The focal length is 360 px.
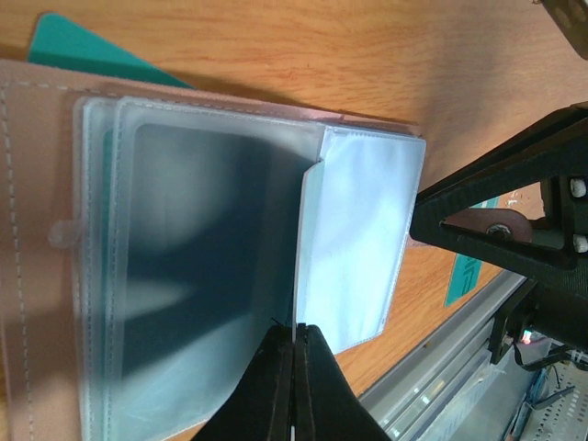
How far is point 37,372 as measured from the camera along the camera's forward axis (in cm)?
8.5

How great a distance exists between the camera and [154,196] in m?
0.09

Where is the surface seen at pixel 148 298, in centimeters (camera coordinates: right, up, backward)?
(-3.8, -2.2, -9.6)

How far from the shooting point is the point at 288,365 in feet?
0.24

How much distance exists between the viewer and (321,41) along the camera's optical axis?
115mm

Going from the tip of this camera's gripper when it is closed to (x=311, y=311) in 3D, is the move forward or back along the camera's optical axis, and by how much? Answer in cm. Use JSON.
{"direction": "forward", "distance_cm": 4.6}

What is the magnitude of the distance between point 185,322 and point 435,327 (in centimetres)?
21.4

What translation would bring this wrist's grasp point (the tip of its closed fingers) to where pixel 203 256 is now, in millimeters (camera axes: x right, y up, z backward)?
(-26, 22, -9)

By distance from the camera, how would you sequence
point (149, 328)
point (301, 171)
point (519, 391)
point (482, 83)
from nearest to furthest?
1. point (149, 328)
2. point (301, 171)
3. point (482, 83)
4. point (519, 391)

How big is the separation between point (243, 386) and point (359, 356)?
14.7 centimetres

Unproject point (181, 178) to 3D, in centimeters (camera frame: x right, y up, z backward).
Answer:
(-2.8, 1.0, -9.3)

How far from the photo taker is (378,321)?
0.583 ft

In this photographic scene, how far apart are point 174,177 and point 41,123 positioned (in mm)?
30

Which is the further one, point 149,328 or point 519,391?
point 519,391

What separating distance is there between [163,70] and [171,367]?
0.08m

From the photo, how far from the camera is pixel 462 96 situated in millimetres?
188

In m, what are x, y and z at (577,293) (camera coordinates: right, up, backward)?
(0.106, -0.028, -0.132)

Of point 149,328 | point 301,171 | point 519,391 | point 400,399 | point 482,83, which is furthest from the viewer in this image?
point 519,391

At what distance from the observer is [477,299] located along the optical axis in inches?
13.14

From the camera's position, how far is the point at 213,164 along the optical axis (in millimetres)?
98

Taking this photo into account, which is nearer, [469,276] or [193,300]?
[193,300]

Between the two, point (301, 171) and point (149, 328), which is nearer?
point (149, 328)

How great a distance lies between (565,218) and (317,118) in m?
0.10

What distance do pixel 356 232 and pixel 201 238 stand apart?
6.8 centimetres

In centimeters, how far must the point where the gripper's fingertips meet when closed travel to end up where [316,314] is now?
4.9

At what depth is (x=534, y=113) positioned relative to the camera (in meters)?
0.27

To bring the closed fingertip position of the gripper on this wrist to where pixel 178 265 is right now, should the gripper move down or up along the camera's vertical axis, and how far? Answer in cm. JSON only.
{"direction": "up", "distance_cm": 2.0}
